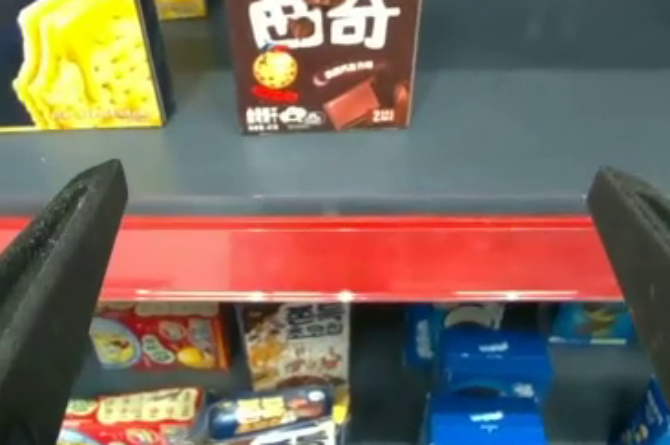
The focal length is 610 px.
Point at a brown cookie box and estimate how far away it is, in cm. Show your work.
Pixel: (320, 0)
Edge pixels: (225, 8), (418, 8)
Size in the image = 418 - 225 = 193 px
Physical size ≈ 8.8 cm
Distance from the camera = focal length · physical size / size in the image = 610 · 8.8 / 193 = 27.8 cm
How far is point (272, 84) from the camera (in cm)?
30.1
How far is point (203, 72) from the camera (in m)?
0.37
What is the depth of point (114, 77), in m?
0.31
